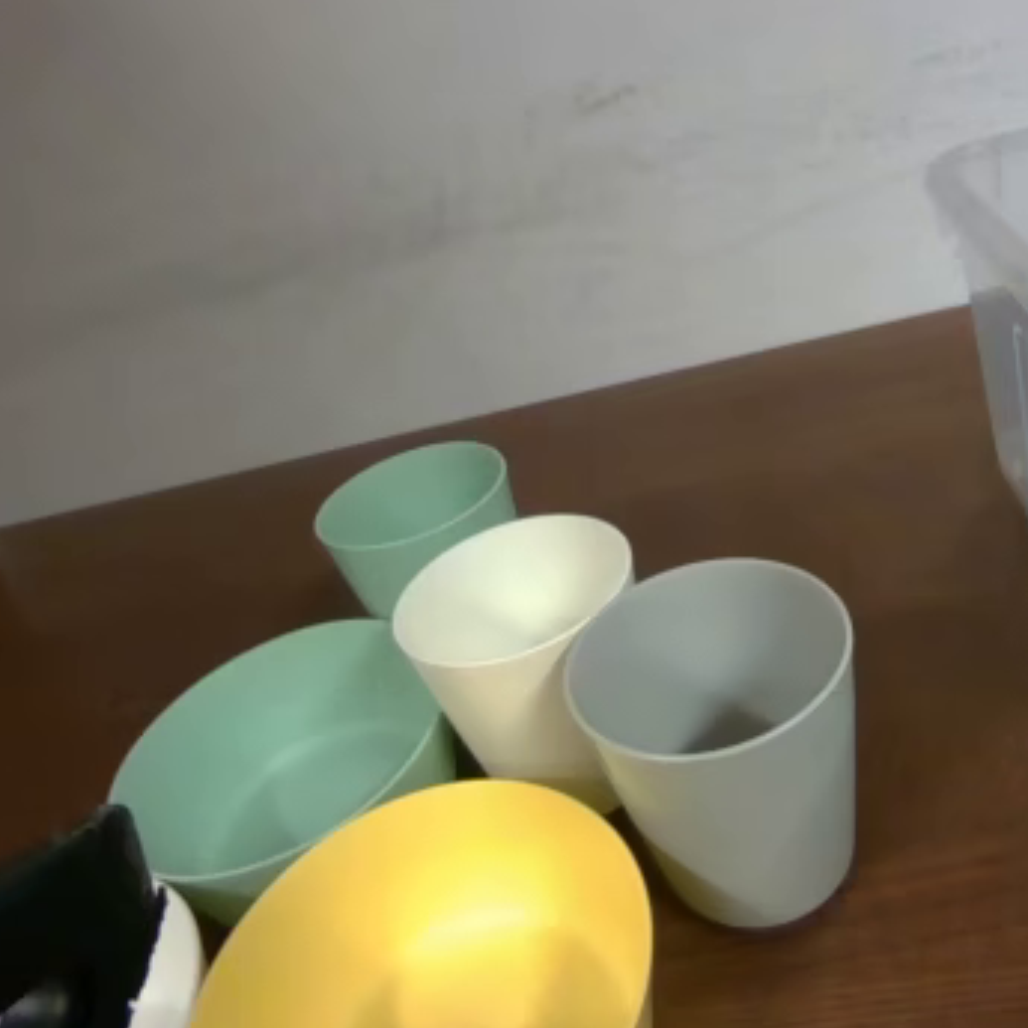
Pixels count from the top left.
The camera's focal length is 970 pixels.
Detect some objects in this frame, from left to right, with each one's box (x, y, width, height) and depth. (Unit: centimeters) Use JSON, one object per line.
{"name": "green cup", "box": [110, 620, 343, 304], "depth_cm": 38.2}
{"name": "green cup", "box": [316, 441, 199, 176], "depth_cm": 40.3}
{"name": "white cup", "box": [393, 515, 239, 298], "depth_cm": 33.2}
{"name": "gray cup", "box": [566, 560, 289, 367], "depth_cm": 29.8}

